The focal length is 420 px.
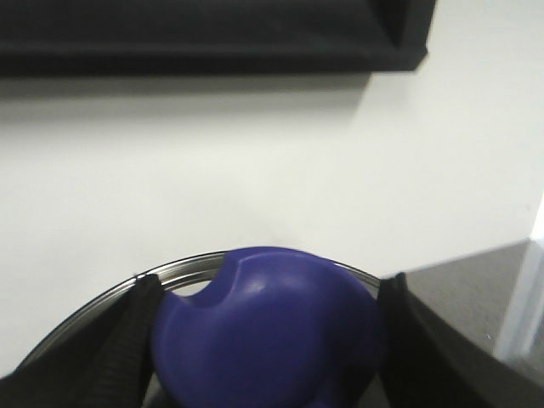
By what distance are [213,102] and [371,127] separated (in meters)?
0.195

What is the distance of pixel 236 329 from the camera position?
10.6 centimetres

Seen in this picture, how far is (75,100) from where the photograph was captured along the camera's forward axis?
0.351 meters

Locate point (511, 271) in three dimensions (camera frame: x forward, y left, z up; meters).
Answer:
(0.633, -0.357, -0.126)

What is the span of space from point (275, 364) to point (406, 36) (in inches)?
14.23

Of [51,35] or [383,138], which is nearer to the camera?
[51,35]

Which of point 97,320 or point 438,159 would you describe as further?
point 438,159

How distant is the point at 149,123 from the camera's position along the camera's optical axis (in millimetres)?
383

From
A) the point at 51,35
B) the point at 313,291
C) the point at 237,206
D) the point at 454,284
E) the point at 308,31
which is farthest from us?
the point at 454,284

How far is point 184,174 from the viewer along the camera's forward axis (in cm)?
41.4

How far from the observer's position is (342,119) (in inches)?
18.59

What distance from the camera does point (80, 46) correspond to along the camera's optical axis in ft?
0.939

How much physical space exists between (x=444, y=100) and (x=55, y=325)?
50.1 cm

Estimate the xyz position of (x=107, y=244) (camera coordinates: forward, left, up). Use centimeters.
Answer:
(40.7, 15.9, -5.5)

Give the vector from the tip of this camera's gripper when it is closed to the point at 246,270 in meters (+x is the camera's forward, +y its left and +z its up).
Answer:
(0.000, 0.007, 0.010)

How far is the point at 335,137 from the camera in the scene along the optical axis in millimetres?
477

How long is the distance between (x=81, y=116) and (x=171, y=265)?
235mm

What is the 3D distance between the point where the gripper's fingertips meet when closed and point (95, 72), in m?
0.242

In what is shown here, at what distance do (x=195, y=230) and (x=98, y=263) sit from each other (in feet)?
0.321

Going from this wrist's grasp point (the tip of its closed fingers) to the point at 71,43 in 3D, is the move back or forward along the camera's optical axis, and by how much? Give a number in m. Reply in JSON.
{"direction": "forward", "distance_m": 0.172}

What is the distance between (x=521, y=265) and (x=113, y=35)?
647 mm

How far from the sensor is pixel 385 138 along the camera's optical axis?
507 mm

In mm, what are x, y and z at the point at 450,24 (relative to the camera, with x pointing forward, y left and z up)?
(480, -202, 185)

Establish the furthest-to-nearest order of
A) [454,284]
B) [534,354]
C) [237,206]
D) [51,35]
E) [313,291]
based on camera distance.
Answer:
[454,284], [534,354], [237,206], [51,35], [313,291]

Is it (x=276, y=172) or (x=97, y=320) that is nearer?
(x=97, y=320)

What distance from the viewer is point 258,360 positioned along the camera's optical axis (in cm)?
10.3

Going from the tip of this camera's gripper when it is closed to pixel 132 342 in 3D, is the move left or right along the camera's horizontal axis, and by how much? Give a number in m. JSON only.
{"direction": "left", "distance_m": 0.025}
